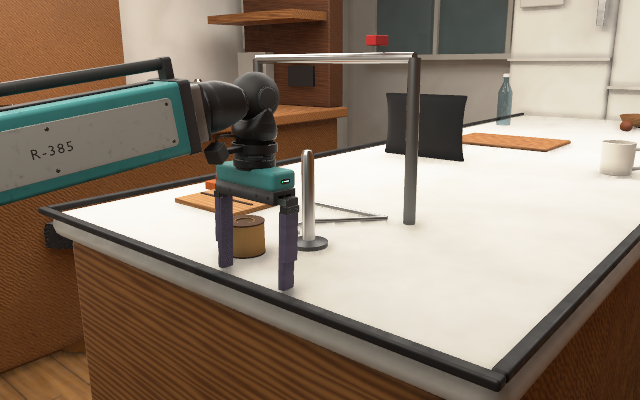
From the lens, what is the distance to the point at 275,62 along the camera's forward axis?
4.339 feet

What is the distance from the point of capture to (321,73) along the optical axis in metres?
3.481

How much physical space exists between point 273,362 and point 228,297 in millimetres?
127

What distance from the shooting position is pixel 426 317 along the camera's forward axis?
29.27 inches

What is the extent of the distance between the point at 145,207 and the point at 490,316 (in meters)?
0.872

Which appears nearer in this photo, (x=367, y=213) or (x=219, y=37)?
(x=367, y=213)

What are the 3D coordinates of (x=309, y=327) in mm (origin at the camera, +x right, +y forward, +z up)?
(-15, 771, -178)

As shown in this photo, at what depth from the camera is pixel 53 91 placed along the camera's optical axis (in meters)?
3.077

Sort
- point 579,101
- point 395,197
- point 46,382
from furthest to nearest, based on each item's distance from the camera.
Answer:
point 579,101 > point 46,382 > point 395,197

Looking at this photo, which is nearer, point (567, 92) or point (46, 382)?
point (46, 382)

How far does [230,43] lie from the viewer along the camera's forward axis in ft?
13.272

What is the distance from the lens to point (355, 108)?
5.146 m

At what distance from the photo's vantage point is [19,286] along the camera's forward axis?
2211mm

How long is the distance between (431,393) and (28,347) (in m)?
2.108

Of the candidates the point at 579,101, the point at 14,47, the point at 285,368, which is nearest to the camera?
the point at 285,368

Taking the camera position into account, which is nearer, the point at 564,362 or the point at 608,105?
the point at 564,362

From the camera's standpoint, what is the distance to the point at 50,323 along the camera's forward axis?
7.650ft

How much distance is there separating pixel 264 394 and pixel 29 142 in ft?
1.810

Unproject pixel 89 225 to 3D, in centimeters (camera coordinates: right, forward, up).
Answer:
(-46.8, 112.1, -5.2)

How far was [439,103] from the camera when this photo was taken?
6.128 ft

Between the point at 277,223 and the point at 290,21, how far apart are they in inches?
100.44

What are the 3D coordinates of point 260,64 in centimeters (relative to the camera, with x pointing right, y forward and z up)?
(-14.7, 136.4, 33.5)

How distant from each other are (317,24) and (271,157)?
280.6 cm
